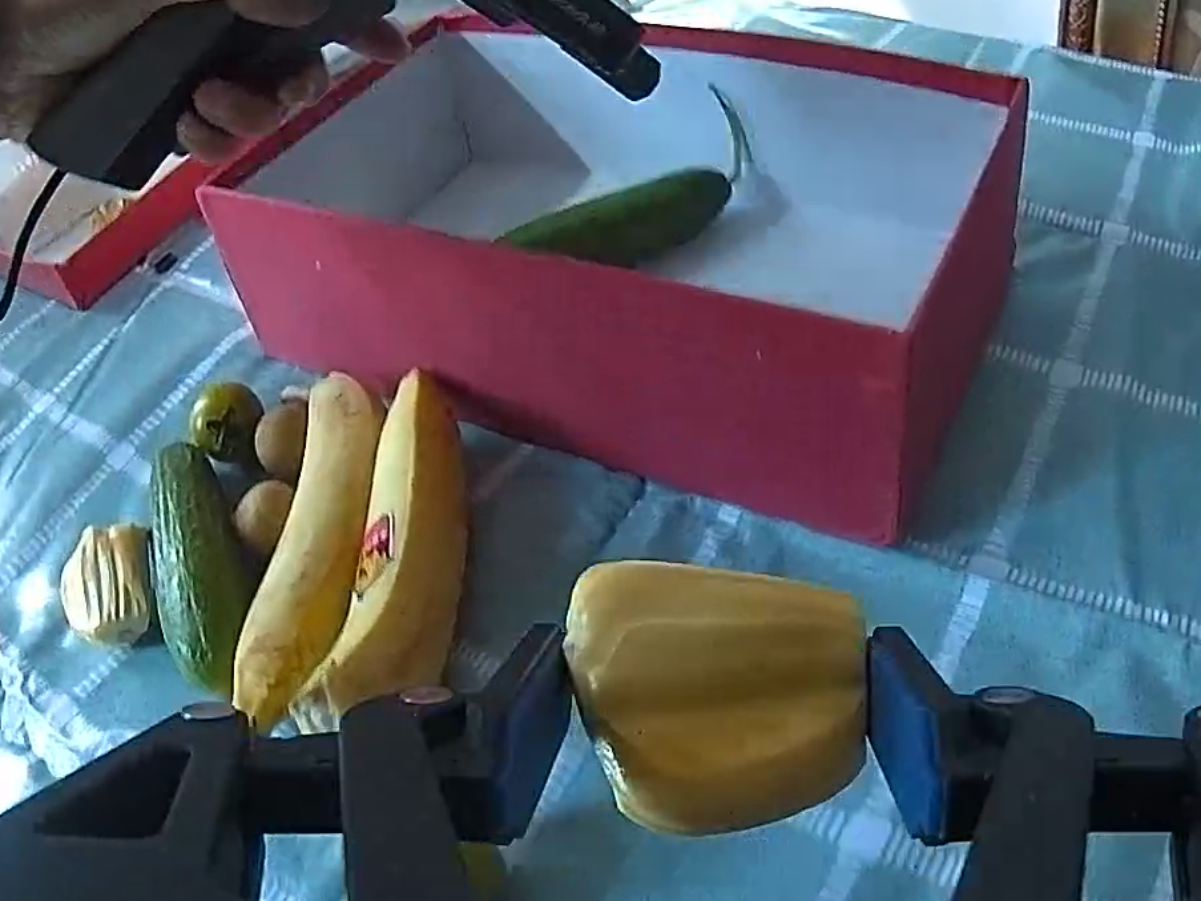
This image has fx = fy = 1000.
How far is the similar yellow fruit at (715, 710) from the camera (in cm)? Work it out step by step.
Real size ≈ 3.7 cm
Edge pixels: (715, 570), (715, 832)
Size in pixels = 832 − 570 = 262 px
Distance from the camera = focal length × real size ÷ size in pixels = 1000 × 3.7 ÷ 262 = 14.1 cm
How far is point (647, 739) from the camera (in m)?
0.13
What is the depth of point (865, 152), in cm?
43.7
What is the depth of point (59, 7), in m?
0.23
